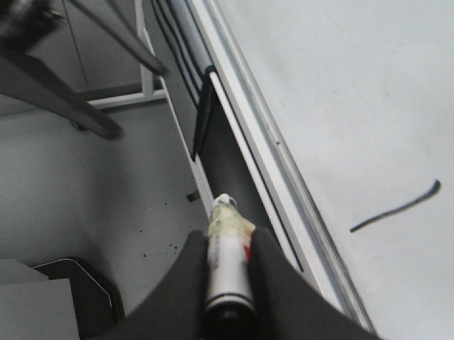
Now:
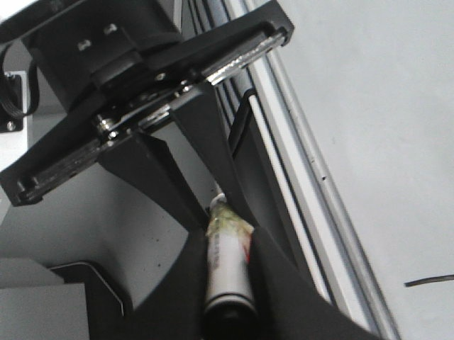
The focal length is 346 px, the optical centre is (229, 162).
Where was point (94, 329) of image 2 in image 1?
[83, 322]
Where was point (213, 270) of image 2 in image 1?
moved
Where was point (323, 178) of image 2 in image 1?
[278, 143]
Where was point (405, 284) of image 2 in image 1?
[350, 230]
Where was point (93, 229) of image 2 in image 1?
[75, 226]
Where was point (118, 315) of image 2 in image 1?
[106, 307]
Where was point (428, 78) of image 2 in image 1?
[350, 30]
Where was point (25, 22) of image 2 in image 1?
moved
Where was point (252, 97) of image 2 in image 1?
[213, 74]
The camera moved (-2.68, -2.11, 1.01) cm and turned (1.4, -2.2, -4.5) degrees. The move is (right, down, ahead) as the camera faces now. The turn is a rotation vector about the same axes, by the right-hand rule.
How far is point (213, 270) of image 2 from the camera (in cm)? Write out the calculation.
Match in image 1: it moved, so can't triangulate
Depth by eye ≈ 9.2 cm
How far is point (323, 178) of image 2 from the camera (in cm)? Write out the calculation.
Match in image 1: (278, 143)
Lens distortion: small
Without the rotation = (278, 143) rotated by (-1.4, 2.2, 4.5) degrees = (293, 156)
Parallax in x = 293 - 323 = -30 px
Pixels from centre = 293 - 229 = 64 px
Depth = (focal length × move right - pixels from centre × move ahead) / parallax = (346 × (-2.68) - 64 × 1.01) / (-30) = (-927.28 - 64.64) / (-30) = -991.92 / (-30) = 33.1 cm
